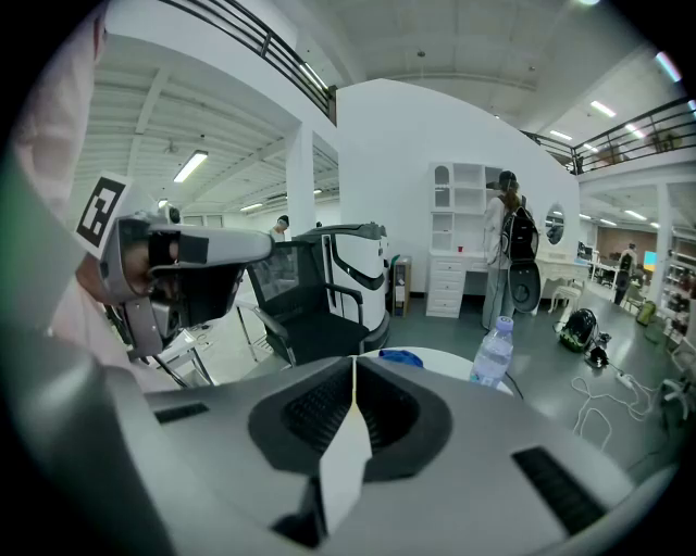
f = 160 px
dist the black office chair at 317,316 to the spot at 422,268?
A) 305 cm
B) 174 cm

B)

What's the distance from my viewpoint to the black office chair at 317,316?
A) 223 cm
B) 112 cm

B)

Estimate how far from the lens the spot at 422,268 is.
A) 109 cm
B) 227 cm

B)

